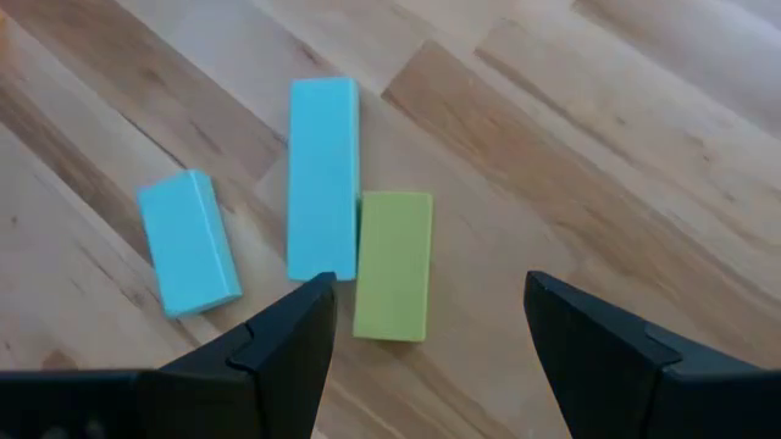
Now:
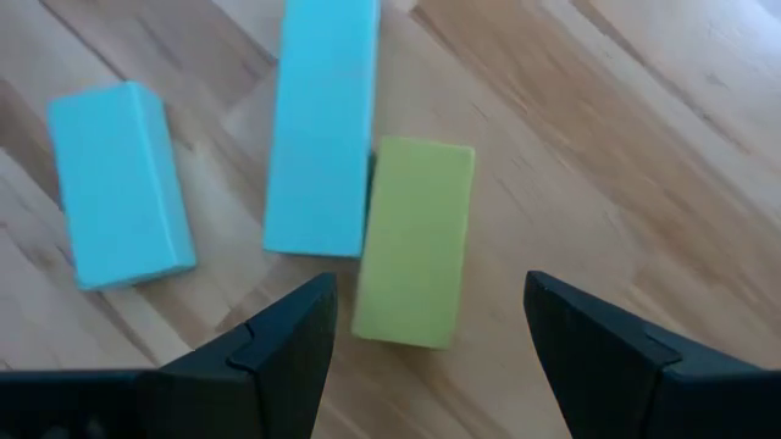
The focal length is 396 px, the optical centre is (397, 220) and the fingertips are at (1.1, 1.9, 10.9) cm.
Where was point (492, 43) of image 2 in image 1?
[444, 111]
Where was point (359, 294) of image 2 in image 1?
[356, 306]
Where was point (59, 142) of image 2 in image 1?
[148, 217]
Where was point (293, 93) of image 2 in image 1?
[300, 167]
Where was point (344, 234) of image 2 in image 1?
[343, 264]
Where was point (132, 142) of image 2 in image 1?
[194, 212]
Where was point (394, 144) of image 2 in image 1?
[372, 196]
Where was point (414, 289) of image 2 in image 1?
[395, 298]
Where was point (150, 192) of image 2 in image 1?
[208, 246]
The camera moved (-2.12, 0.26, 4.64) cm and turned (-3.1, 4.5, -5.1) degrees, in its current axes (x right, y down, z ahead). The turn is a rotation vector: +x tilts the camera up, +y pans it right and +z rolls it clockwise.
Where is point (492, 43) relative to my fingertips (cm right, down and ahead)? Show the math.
Match in image 1: (444, 111)
Lens distortion: small
With the camera's turn undone = (444, 111) rotated by (3.1, -4.5, 5.1) degrees = (424, 92)
Disparity in x = 424 - 492 = -68 px
Pixels from centre = 424 - 397 = 27 px
Depth = (focal length · move right - pixels from centre · move ahead) / disparity = (396 · (-2.12) - 27 · 4.64) / (-68) = (-839.52 - 125.28) / (-68) = -964.8 / (-68) = 14.2 cm
Right of the camera = (x - centre x) · depth / focal length = (492 - 397) · 14.2 / 396 = 3.4 cm
Down from the camera = (y - centre y) · depth / focal length = (43 - 220) · 14.2 / 396 = -6.3 cm
Offset = (right, down, depth) - fingertips = (3.4, -6.3, 14.2) - (1.1, 1.9, 10.9) = (2.3, -8.2, 3.3) cm
Between the fingers? no
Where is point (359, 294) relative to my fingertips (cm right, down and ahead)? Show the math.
Match in image 1: (356, 306)
Lens distortion: small
With the camera's turn undone = (356, 306) rotated by (3.1, -4.5, 5.1) degrees = (318, 279)
Disparity in x = 318 - 359 = -41 px
Pixels from centre = 318 - 397 = -79 px
Depth = (focal length · move right - pixels from centre · move ahead) / disparity = (396 · (-2.12) - (-79) · 4.64) / (-41) = (-839.52 - (-366.56)) / (-41) = -472.96 / (-41) = 11.5 cm
Right of the camera = (x - centre x) · depth / focal length = (359 - 397) · 11.5 / 396 = -1.1 cm
Down from the camera = (y - centre y) · depth / focal length = (294 - 220) · 11.5 / 396 = 2.1 cm
Offset = (right, down, depth) - fingertips = (-1.1, 2.1, 11.5) - (1.1, 1.9, 10.9) = (-2.2, 0.2, 0.6) cm
Between the fingers? maybe
